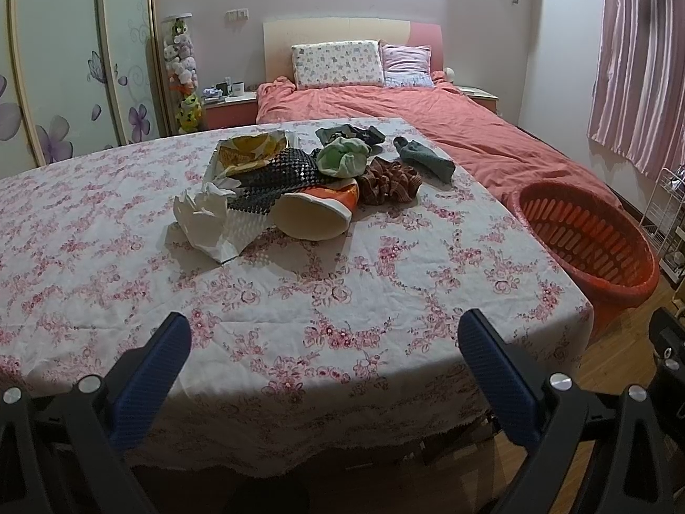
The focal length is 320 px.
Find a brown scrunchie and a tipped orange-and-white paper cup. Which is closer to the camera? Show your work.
Brown scrunchie: pixel (388, 184), depth ≈ 38.6 cm
Tipped orange-and-white paper cup: pixel (315, 213), depth ≈ 31.5 cm
Comparison: 31.5 < 38.6
Closer to the camera: tipped orange-and-white paper cup
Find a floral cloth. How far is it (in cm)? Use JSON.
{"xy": [65, 263], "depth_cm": 28.9}
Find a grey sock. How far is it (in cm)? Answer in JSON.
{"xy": [426, 157], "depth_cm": 43.3}
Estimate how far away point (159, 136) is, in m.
2.174
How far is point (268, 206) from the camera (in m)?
0.333
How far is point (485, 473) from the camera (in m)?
0.611
